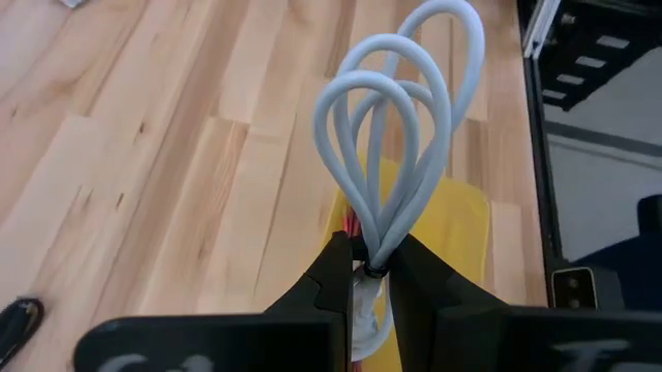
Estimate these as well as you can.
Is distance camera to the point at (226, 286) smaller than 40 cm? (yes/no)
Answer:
Yes
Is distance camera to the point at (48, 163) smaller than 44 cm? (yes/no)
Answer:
Yes
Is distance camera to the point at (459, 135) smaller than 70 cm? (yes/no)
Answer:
Yes
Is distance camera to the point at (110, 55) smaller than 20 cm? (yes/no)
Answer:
No
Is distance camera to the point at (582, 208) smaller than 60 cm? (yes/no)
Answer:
No
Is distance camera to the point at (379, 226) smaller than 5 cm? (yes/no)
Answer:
No
